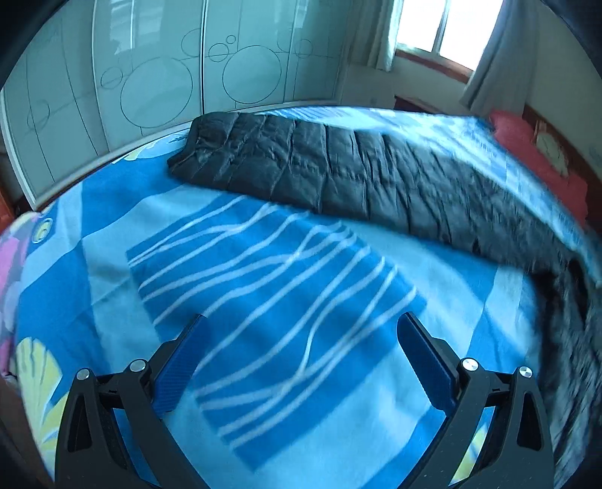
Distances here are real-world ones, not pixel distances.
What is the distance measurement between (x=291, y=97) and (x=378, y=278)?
2079 mm

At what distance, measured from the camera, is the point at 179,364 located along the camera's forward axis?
0.07m

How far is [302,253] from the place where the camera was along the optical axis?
143 mm

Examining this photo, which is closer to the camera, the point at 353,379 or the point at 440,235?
the point at 353,379

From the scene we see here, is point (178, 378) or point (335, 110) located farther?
point (335, 110)

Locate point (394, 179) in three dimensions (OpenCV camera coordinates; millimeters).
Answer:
(82, -67, 193)

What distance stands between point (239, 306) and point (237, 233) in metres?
0.05

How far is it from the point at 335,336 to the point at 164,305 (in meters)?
0.10

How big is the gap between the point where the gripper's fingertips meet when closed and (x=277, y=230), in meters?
0.06

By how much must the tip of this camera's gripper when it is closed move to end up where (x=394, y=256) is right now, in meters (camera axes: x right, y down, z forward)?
(0.061, -0.032, 0.019)

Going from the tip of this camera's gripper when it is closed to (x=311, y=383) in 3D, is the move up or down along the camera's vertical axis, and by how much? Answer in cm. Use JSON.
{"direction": "down", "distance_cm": 2.8}

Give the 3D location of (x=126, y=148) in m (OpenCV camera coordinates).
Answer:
(-1.219, -0.709, 1.100)

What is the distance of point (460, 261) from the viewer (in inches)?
6.11

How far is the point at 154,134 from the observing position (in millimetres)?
1187

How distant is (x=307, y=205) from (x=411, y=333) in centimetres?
11.1

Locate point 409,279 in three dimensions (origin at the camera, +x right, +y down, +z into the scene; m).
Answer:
(0.069, 0.018, 0.141)

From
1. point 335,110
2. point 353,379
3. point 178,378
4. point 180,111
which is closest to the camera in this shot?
point 178,378

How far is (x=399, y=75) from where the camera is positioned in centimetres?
135.7

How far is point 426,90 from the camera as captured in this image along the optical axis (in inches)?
50.12

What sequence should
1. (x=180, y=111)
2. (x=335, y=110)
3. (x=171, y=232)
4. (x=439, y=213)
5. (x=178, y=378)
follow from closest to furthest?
(x=178, y=378) → (x=171, y=232) → (x=439, y=213) → (x=335, y=110) → (x=180, y=111)

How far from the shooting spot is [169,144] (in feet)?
0.68

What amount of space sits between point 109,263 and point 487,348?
0.892 ft

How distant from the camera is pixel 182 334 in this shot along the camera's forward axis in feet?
0.28

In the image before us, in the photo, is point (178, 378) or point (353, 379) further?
point (353, 379)

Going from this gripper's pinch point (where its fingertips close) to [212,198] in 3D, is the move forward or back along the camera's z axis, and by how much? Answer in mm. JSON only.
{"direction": "forward", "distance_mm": 33}

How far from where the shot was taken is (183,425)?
0.240ft

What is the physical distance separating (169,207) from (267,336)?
4.84 inches
